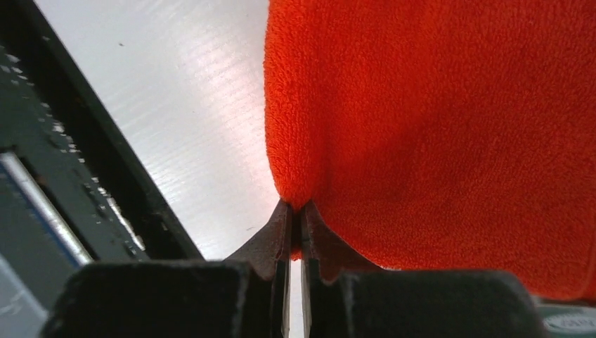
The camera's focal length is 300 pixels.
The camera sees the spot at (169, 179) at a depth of 17.5 cm.
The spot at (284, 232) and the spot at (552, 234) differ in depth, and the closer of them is the spot at (284, 232).
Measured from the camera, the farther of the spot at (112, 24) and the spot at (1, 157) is the spot at (1, 157).
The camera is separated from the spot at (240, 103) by 15.1 cm.
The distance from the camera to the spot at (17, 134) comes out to 18.6 cm.
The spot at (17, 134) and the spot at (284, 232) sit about 19.5 cm from each other.
